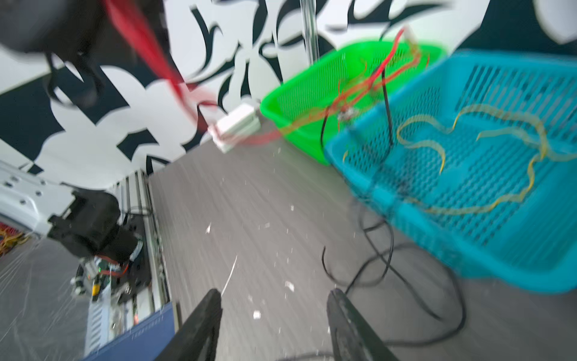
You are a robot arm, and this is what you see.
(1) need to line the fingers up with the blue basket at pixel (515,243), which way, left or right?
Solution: Right.
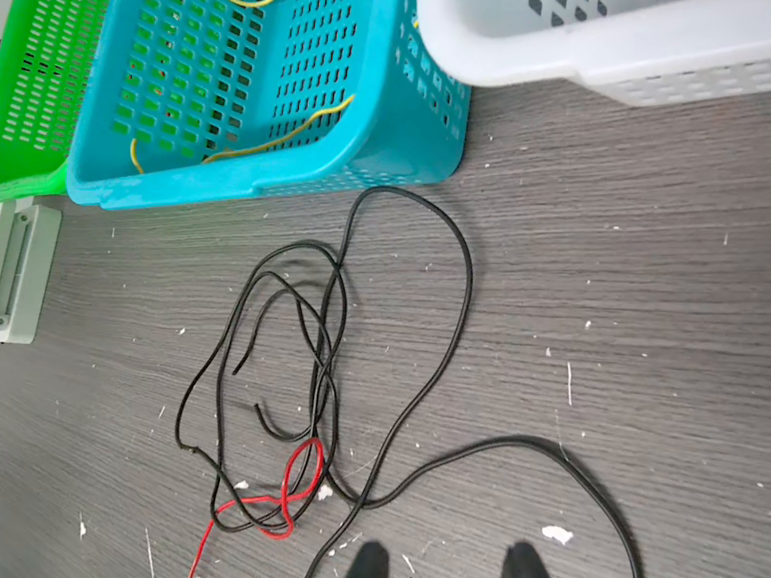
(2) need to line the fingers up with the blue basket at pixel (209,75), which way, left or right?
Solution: Left.
